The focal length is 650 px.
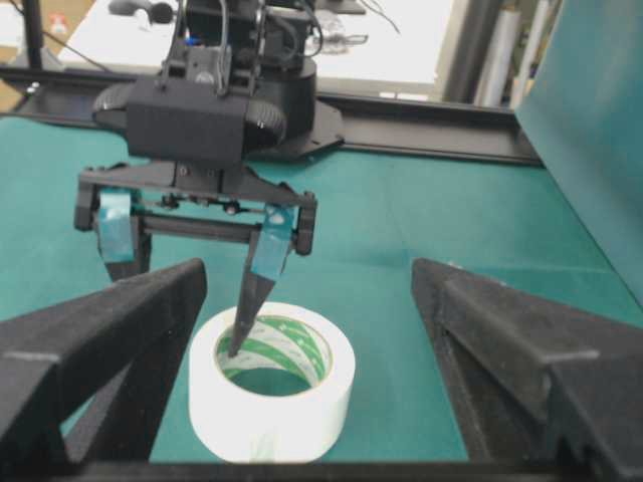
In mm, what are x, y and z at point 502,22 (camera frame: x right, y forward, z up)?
(731, 2577, 903)

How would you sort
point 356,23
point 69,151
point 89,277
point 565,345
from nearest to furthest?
point 565,345
point 89,277
point 69,151
point 356,23

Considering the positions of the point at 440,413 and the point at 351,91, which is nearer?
the point at 440,413

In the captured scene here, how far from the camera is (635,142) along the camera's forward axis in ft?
2.209

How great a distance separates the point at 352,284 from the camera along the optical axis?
0.587 m

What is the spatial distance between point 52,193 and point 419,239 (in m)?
0.376

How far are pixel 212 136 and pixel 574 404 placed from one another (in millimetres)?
269

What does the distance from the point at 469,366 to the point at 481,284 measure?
0.056 ft

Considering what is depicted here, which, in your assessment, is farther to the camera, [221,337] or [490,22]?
[490,22]

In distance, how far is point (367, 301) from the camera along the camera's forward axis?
568mm

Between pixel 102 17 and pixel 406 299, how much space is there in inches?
48.07

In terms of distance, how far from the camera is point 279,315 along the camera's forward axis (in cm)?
46.0

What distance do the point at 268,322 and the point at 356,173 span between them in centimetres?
36.0

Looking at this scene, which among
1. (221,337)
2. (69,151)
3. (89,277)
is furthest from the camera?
(69,151)

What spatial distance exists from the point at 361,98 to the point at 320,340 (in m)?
0.600

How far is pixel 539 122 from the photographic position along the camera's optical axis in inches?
35.59

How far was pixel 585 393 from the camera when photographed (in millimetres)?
75

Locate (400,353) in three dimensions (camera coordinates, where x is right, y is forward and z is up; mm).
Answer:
(65, 515, -81)

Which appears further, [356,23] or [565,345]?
[356,23]

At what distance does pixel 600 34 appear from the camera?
0.761m

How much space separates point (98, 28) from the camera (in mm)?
1414

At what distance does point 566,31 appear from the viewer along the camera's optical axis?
84.8 centimetres

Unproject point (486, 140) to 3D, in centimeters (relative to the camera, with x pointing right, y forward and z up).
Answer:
(23.7, 91.5, 15.6)
